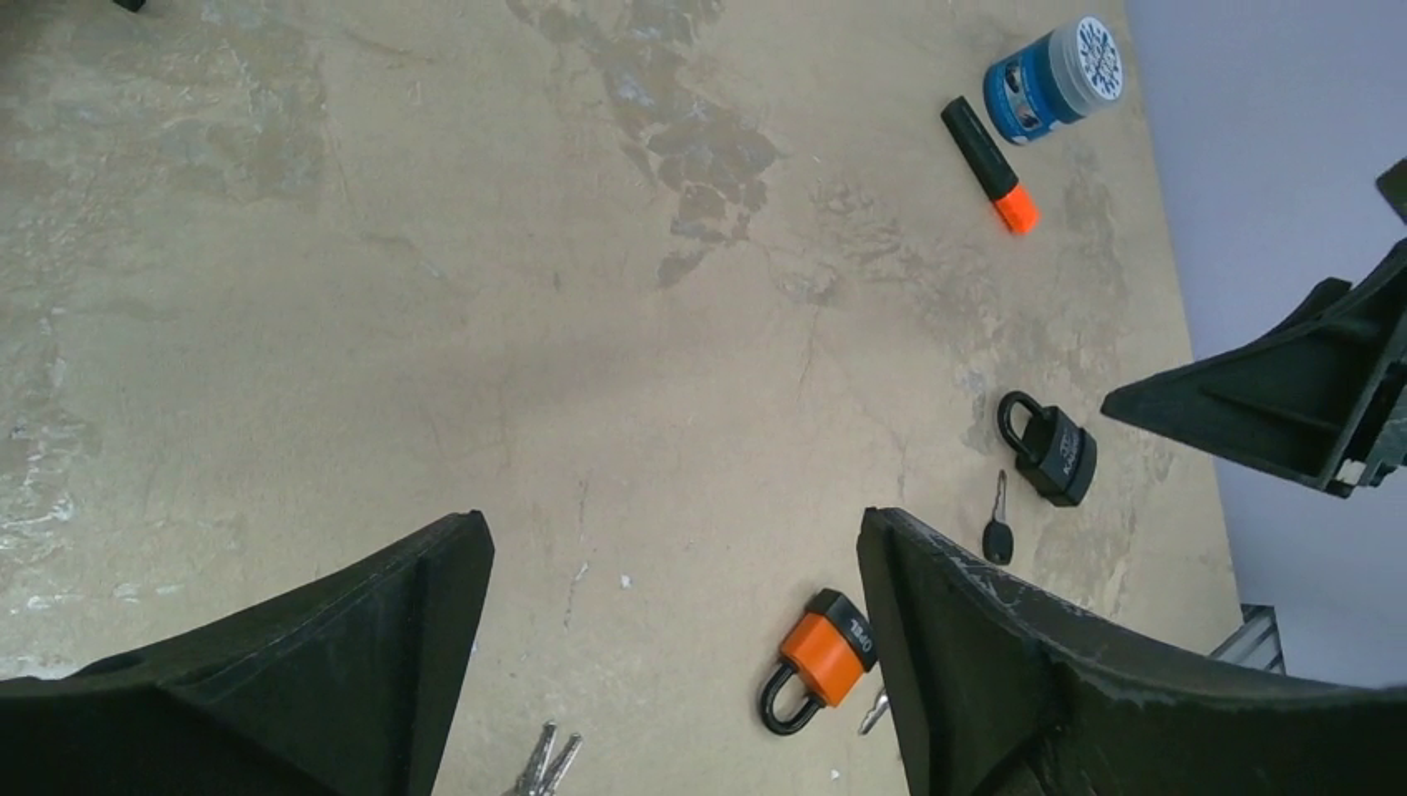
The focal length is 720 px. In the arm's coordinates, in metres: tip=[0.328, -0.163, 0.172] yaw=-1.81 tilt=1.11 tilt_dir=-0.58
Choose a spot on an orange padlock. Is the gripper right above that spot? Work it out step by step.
Orange padlock: at (828, 647)
Spot straight below the gripper: (463, 525)
Error right in the picture: about 0.176 m
Error up in the picture: about -0.058 m
Picture right, in the arm's axes = (cos(yaw), sin(yaw)) = (cos(-1.81), sin(-1.81)) = (-0.237, -0.972)
Picture up, in the arm's axes = (-sin(yaw), cos(yaw)) = (0.972, -0.237)
Move = error right * picture right + error up * picture up = 0.176 * (-0.237, -0.972) + (-0.058) * (0.972, -0.237) = (-0.098, -0.157) m
Target = tip + move = (0.328, -0.163) + (-0.098, -0.157) = (0.230, -0.320) m
Length of the move = sqrt((-0.098)^2 + (-0.157)^2) = 0.185 m
Lined up (within 0.02 m)? 0.185 >= 0.02, so no
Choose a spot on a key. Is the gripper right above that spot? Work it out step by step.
Key: at (999, 543)
Spot straight below the gripper: (463, 525)
Error right in the picture: about 0.342 m
Error up in the picture: about -0.009 m
Picture right, in the arm's axes = (cos(yaw), sin(yaw)) = (cos(-1.81), sin(-1.81)) = (-0.237, -0.972)
Picture up, in the arm's axes = (-sin(yaw), cos(yaw)) = (0.972, -0.237)
Move = error right * picture right + error up * picture up = 0.342 * (-0.237, -0.972) + (-0.009) * (0.972, -0.237) = (-0.090, -0.330) m
Target = tip + move = (0.328, -0.163) + (-0.090, -0.330) = (0.238, -0.493) m
Length of the move = sqrt((-0.090)^2 + (-0.330)^2) = 0.342 m
Lined up (within 0.02 m)? 0.342 >= 0.02, so no
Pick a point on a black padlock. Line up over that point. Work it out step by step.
Black padlock: at (1057, 451)
Spot straight below the gripper: (463, 525)
Error right in the picture: about 0.382 m
Error up in the picture: about 0.052 m
Picture right, in the arm's axes = (cos(yaw), sin(yaw)) = (cos(-1.81), sin(-1.81)) = (-0.237, -0.972)
Picture up, in the arm's axes = (-sin(yaw), cos(yaw)) = (0.972, -0.237)
Move = error right * picture right + error up * picture up = 0.382 * (-0.237, -0.972) + 0.052 * (0.972, -0.237) = (-0.040, -0.384) m
Target = tip + move = (0.328, -0.163) + (-0.040, -0.384) = (0.288, -0.547) m
Length of the move = sqrt((-0.040)^2 + (-0.384)^2) = 0.386 m
Lined up before the move (within 0.02 m)? 0.386 >= 0.02, so no
